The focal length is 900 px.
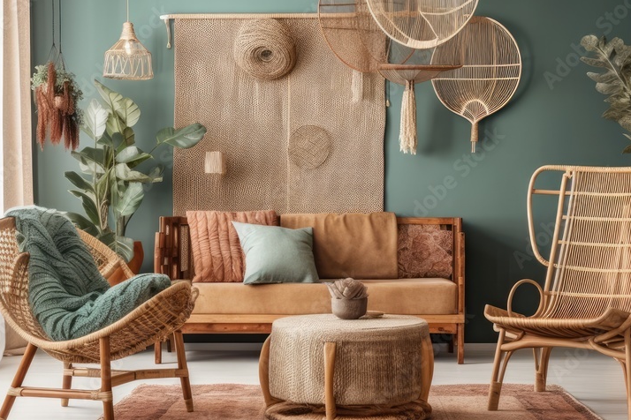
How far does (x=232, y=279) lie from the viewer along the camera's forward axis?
5.45 metres

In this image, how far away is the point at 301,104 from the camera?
19.4ft

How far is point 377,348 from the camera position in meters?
3.49

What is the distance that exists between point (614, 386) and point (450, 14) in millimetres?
2364

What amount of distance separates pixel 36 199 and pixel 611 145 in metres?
3.80

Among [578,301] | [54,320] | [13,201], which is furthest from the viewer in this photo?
[13,201]

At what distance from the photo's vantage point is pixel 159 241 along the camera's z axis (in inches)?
212

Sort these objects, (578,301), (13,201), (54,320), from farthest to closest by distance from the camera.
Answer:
(13,201) → (578,301) → (54,320)

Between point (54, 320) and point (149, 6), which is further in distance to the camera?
point (149, 6)

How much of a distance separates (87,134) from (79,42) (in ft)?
2.39

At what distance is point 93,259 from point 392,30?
2.33 metres

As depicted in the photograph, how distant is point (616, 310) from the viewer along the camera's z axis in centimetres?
354

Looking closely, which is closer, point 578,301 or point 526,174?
point 578,301

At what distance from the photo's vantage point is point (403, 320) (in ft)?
12.2

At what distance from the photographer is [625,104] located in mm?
5126

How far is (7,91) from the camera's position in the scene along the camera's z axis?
17.9 ft

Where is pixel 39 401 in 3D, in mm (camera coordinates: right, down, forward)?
(-1276, 889, 4205)

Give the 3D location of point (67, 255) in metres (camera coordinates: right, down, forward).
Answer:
(-1.07, 0.20, 3.91)

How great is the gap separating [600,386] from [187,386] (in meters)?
2.07

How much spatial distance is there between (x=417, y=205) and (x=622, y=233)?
1.78m

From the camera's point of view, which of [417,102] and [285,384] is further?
[417,102]

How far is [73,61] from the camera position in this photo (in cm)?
596

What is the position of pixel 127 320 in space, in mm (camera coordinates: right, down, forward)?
(-709, 419, 3419)
